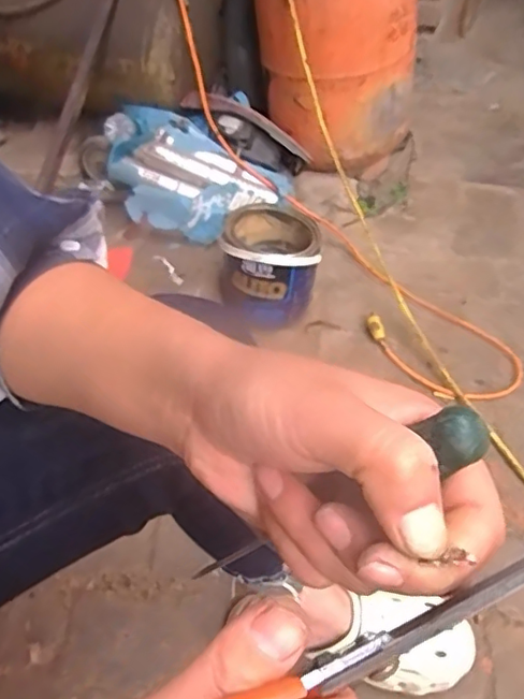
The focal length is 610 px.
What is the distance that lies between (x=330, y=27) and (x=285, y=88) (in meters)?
0.163

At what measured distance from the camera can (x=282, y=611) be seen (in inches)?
6.48

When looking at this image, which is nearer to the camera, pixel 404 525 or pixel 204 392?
pixel 404 525

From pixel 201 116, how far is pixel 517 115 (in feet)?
2.573

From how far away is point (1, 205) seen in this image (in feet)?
1.025

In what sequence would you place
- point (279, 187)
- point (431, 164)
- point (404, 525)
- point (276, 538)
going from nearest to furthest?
point (404, 525) < point (276, 538) < point (279, 187) < point (431, 164)

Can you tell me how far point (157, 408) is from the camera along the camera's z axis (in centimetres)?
25.3

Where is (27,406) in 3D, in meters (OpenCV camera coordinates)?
(-0.137, 0.034, 0.352)

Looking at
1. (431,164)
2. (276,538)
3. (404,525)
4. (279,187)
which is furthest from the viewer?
(431,164)

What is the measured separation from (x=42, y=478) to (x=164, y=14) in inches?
42.98

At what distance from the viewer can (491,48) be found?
1.583m

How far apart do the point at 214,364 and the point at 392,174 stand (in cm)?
130.9

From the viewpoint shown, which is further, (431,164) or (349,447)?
(431,164)

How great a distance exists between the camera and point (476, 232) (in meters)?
1.230

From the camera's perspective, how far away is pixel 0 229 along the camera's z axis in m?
0.308

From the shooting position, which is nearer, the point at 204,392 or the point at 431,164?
the point at 204,392

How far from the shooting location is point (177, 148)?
122.3cm

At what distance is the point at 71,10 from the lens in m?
1.236

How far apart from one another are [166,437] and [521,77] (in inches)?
63.50

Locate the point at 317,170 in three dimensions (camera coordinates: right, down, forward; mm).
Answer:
(116, -382, 1345)

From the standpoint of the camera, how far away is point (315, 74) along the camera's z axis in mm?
1185

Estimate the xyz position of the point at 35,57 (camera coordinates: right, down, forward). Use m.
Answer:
(-0.451, -0.576, 1.235)

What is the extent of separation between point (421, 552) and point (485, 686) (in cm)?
62.3
